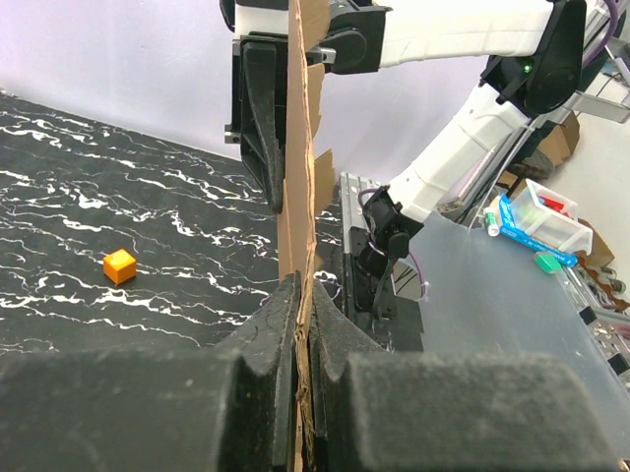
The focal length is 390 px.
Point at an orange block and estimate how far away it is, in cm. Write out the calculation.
Location: (119, 265)
Opposite edges: (105, 274), (134, 259)
Apparent size = sqrt((134 - 105)^2 + (274 - 259)^2) = 33 px
True size: about 4.1 cm
Distance from the camera = focal length * true size / apparent size = 390 * 4.1 / 33 = 48.5 cm
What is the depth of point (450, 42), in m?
0.39
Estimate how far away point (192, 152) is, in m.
0.77
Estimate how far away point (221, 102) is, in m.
0.77
